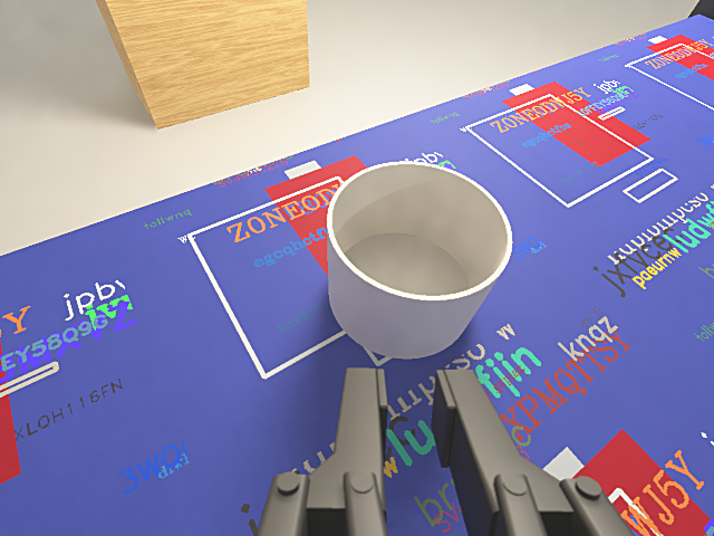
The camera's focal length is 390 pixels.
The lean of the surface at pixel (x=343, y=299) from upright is 1 degree.
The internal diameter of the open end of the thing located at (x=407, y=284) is 10 cm.
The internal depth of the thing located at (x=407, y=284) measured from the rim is 6 cm.
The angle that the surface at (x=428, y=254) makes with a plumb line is 90 degrees.
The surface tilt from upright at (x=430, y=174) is 0 degrees.
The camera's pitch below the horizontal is 54 degrees.
